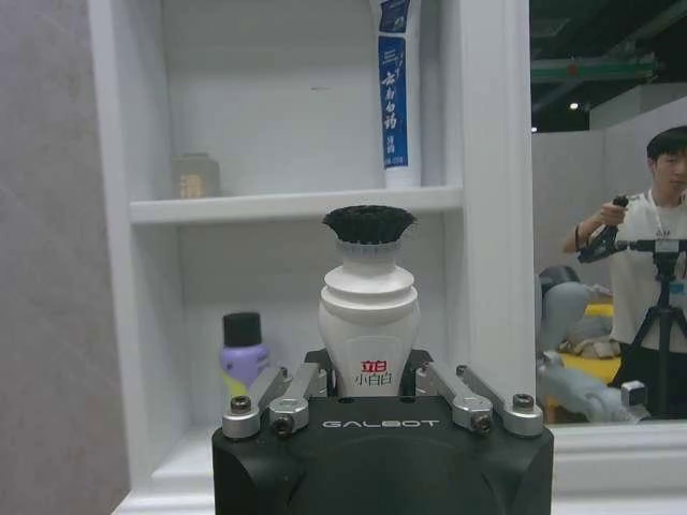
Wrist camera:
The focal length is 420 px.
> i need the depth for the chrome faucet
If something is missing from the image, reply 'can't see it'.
can't see it
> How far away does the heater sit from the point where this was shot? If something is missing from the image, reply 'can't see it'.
can't see it
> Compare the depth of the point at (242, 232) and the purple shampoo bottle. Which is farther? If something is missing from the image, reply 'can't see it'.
The point at (242, 232).
